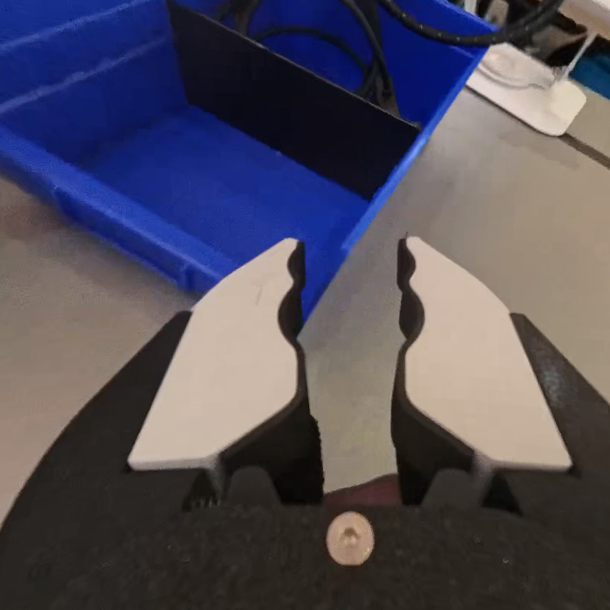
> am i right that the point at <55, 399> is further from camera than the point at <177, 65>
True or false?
False
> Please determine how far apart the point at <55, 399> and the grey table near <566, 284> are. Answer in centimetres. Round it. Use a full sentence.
The Euclidean distance from the point at <55, 399> to the grey table near <566, 284> measures 34 centimetres.
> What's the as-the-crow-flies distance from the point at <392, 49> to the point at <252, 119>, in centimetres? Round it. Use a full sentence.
The direct distance between the point at <392, 49> and the point at <252, 119> works out to 14 centimetres.
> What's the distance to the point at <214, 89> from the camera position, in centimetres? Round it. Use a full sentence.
The depth of the point at <214, 89> is 29 centimetres.
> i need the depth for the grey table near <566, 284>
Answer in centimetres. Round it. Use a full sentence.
Along the camera's viewing axis, the grey table near <566, 284> is 29 centimetres out.
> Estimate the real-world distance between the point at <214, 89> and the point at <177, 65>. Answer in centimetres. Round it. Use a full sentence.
The real-world distance between the point at <214, 89> and the point at <177, 65> is approximately 3 centimetres.
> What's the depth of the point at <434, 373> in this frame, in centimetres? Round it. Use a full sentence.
The point at <434, 373> has a depth from the camera of 8 centimetres.
